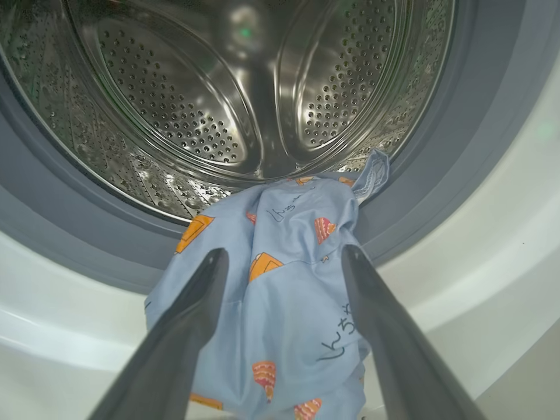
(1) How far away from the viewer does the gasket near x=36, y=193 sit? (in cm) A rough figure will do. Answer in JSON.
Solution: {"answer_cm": 18}
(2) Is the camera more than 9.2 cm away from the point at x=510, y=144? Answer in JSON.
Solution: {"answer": true}
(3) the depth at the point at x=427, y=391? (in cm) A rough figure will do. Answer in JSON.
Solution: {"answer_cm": 5}
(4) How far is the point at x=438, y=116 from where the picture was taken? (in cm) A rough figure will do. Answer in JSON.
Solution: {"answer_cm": 18}
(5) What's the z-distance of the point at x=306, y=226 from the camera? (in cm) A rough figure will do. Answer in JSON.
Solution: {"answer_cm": 19}
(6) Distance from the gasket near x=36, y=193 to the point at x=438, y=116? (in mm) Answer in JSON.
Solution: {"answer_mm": 259}
